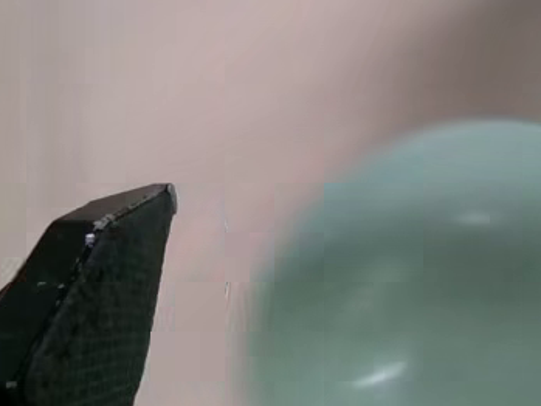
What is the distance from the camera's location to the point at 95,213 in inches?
3.31

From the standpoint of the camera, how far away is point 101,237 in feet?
0.246

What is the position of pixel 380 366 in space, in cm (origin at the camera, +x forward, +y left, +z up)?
(19.2, -3.4, -5.1)

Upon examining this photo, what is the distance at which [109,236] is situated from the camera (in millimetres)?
77

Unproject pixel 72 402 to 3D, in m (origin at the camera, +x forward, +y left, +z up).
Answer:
(0.068, 0.021, -0.021)

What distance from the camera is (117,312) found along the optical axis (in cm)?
7.8

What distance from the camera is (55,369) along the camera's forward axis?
65mm

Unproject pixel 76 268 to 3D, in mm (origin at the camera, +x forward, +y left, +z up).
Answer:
(70, 21, -7)

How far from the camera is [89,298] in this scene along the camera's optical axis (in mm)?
71

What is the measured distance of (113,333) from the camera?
77mm

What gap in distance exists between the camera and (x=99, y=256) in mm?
74

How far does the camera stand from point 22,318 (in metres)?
0.065
